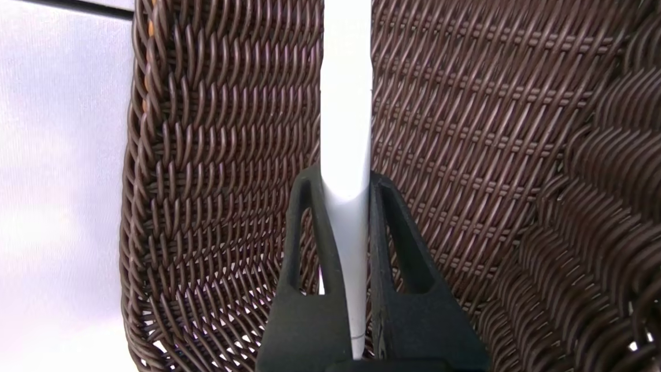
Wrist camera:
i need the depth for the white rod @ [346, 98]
Somewhere near 15.0 centimeters.
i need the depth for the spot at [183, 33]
Somewhere near 14.7 centimeters.
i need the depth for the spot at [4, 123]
Somewhere near 13.8 centimeters.
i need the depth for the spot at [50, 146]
Somewhere near 15.2 centimeters.
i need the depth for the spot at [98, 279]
Somewhere near 19.6 centimeters.
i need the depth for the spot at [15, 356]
Somewhere near 18.1 centimeters.
